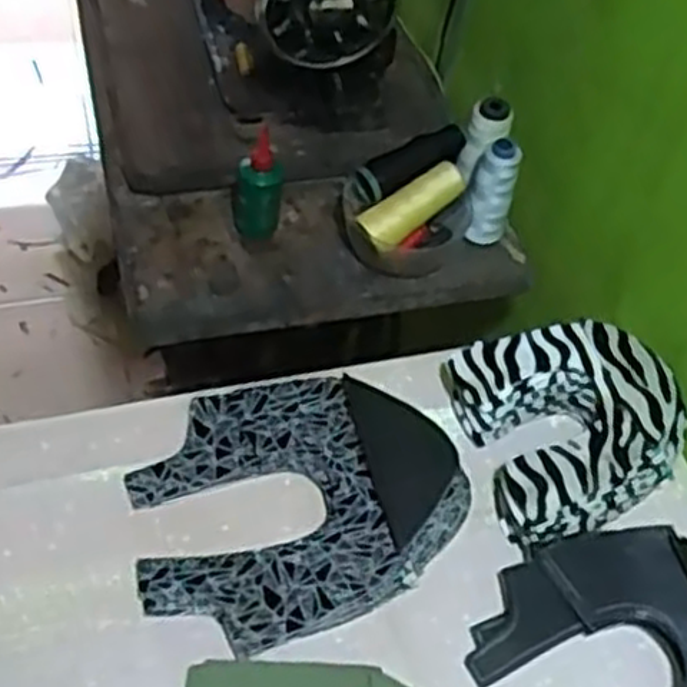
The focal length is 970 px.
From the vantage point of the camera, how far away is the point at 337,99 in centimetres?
100.3

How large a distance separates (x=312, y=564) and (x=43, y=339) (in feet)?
3.824

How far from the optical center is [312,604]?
2.246ft

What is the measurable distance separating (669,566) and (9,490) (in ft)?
1.579

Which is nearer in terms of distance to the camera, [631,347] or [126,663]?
[126,663]

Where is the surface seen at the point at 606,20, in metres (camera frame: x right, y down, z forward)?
(0.237, -0.291, 0.849)

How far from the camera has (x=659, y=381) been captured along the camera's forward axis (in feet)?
2.537

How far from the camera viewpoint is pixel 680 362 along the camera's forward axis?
0.793 m

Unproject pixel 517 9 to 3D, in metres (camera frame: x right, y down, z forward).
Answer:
(0.186, -0.358, 1.009)

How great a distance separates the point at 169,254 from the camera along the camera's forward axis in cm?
90.8

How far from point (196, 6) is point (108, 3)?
10.2 cm

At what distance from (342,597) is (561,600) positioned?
0.158 metres

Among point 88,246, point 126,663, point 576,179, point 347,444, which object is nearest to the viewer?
point 126,663

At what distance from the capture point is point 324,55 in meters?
0.944

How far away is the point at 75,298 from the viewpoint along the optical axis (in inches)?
70.32

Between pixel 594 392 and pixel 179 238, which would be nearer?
pixel 594 392

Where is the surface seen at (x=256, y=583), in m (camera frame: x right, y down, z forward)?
(-0.060, 0.165, 0.693)

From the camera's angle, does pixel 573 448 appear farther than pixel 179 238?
No

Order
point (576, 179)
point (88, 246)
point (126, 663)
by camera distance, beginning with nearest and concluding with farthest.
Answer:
point (126, 663)
point (576, 179)
point (88, 246)

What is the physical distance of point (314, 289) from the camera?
0.929 m

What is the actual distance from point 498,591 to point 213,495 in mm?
222

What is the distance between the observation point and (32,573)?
69.9 centimetres

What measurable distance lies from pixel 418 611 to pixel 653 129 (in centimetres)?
43.6
